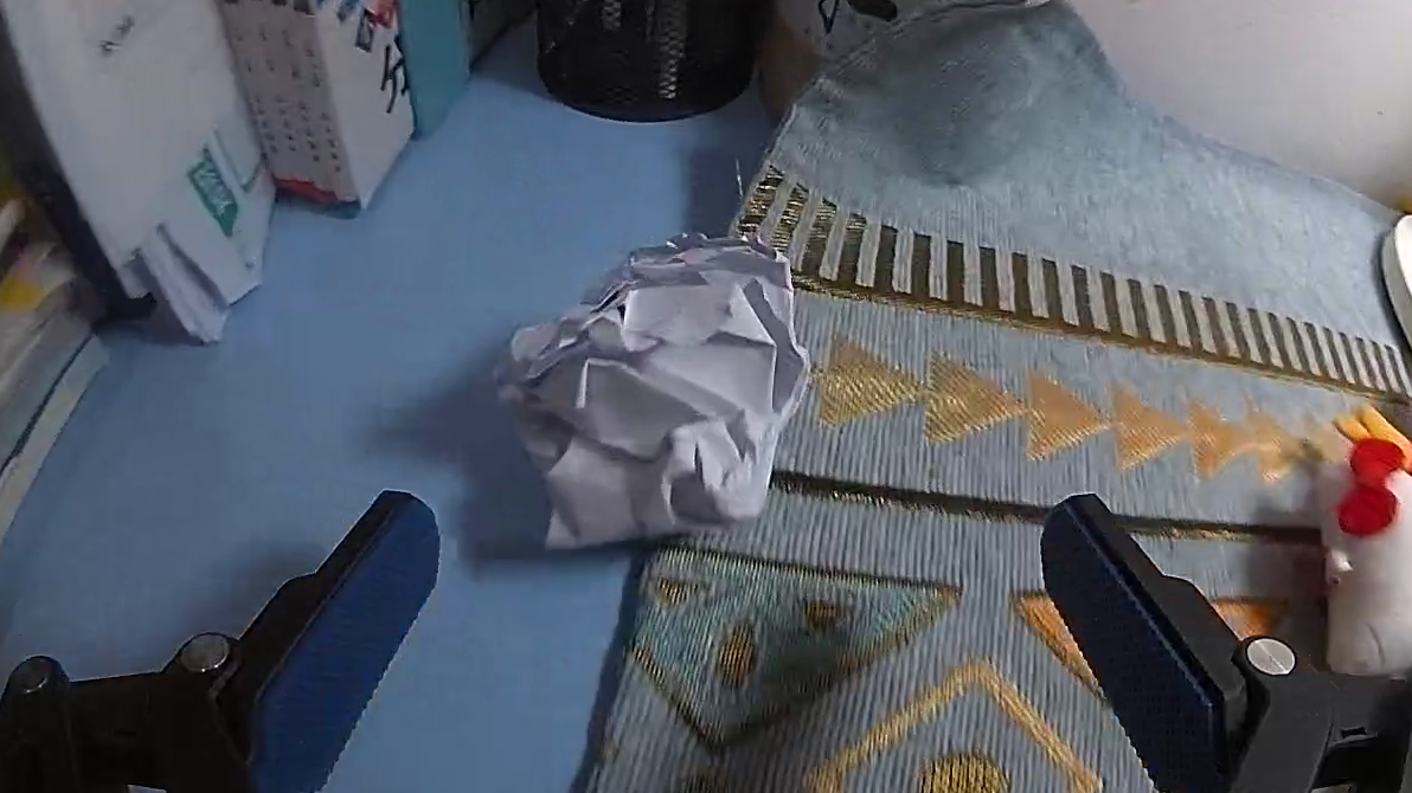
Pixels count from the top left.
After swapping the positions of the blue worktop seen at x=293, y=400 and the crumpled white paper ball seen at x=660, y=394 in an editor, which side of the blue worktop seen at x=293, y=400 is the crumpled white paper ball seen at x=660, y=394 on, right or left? left
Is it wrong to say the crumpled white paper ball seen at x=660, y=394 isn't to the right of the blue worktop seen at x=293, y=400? yes
